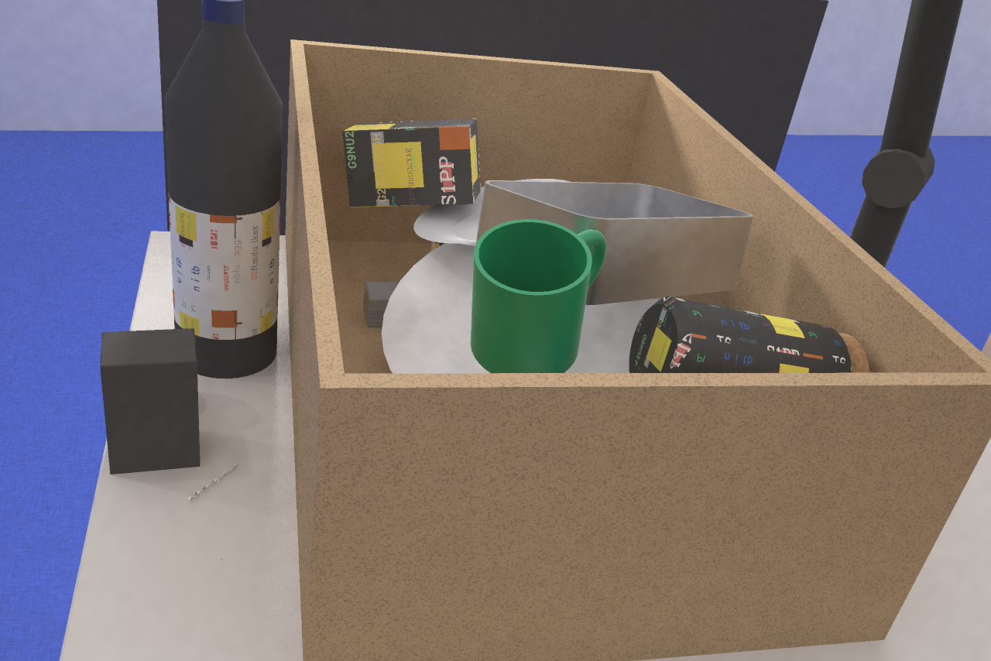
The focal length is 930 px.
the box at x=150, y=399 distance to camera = 0.66 m
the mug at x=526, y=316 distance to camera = 0.57 m
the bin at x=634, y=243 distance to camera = 0.67 m
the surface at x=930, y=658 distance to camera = 0.65 m
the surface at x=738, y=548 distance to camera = 0.57 m
